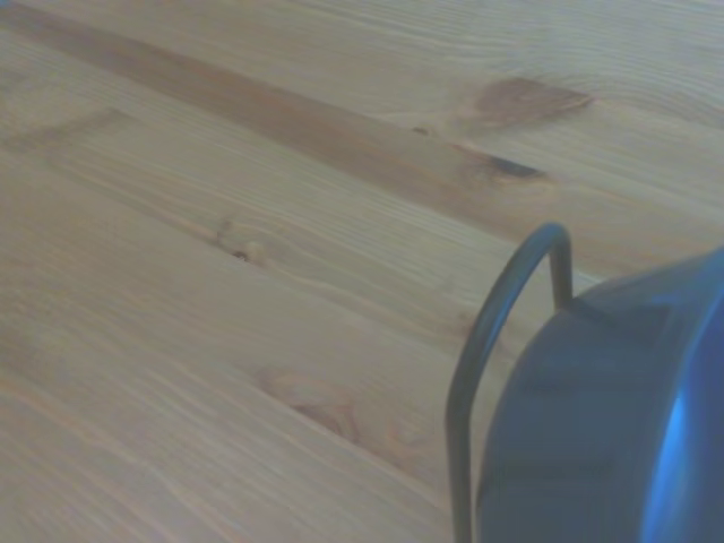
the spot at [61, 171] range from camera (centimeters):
36
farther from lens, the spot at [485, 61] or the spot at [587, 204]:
spot at [485, 61]
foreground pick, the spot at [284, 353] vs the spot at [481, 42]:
spot at [284, 353]
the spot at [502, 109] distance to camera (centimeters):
32
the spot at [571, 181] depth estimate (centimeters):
29
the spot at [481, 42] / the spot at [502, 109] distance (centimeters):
5
